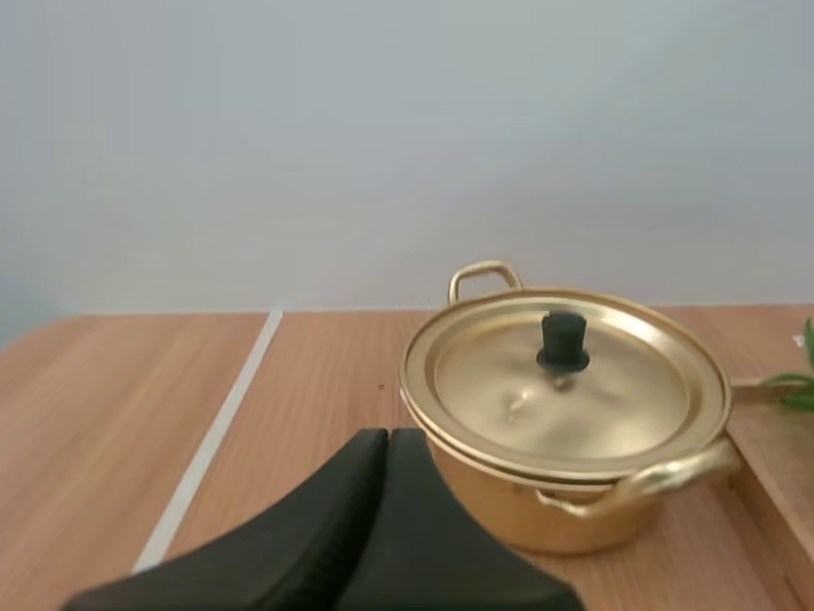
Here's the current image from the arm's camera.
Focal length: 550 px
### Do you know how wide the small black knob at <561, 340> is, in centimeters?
2.0 centimeters

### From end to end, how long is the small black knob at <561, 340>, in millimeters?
32 millimeters

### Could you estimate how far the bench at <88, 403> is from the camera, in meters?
0.388 meters

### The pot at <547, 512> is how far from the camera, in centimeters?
24.6 centimeters

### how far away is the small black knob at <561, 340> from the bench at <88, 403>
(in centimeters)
33.8 centimeters

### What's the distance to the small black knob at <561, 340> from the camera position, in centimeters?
27.5 centimeters

